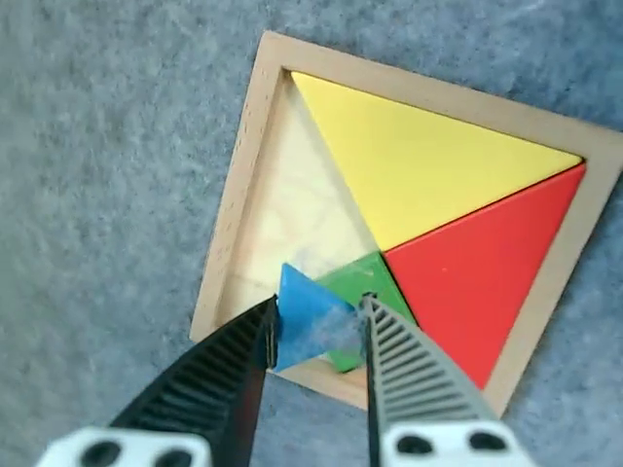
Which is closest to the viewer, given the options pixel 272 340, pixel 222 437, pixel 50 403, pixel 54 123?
pixel 222 437

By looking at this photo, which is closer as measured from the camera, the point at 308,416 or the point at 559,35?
the point at 559,35

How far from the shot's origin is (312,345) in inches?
4.77

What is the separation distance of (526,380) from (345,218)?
0.293 feet

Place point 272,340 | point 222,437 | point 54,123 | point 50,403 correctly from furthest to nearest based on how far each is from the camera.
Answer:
point 50,403
point 54,123
point 272,340
point 222,437

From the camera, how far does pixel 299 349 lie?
0.123m

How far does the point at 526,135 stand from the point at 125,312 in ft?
0.566

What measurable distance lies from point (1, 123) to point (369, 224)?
0.162m

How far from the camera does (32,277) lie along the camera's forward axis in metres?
0.202

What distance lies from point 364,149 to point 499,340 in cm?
8.0

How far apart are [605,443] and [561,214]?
3.58 inches

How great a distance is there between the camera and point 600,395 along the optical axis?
157 millimetres

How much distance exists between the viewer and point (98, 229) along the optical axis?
18.8 centimetres

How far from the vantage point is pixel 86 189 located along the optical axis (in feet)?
0.605

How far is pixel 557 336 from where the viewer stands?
155mm

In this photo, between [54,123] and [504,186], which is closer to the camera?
[504,186]

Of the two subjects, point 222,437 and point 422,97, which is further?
point 422,97

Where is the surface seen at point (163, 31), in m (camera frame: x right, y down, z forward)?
(-0.054, -0.074, 0.162)

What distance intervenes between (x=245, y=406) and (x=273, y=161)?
0.092 metres

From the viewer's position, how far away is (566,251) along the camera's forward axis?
14.1cm

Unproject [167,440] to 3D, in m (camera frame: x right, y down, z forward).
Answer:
(-0.024, 0.035, 0.074)

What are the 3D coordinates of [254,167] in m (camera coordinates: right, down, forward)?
(-0.020, -0.023, 0.157)

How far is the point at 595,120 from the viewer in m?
0.138
